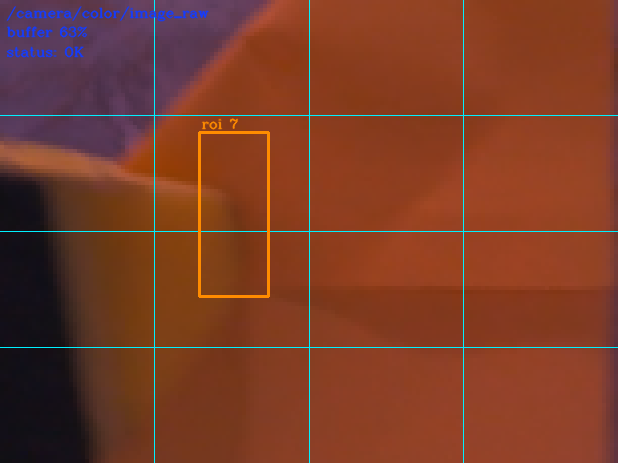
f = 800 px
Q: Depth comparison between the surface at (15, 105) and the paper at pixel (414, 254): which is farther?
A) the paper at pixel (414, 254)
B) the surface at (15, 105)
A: B
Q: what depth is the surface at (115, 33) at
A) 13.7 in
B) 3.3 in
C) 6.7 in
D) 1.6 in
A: C
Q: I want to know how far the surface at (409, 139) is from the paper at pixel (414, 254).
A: 0.8 in.
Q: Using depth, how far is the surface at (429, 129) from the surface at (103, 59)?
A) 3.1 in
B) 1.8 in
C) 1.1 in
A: A
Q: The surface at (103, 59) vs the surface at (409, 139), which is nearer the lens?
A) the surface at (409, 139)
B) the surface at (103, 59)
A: A
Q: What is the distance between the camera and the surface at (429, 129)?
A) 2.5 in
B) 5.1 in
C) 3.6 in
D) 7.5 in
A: B
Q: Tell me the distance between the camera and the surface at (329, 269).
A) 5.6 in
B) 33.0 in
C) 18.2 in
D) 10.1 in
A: A
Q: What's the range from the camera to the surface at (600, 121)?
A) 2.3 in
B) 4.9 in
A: B
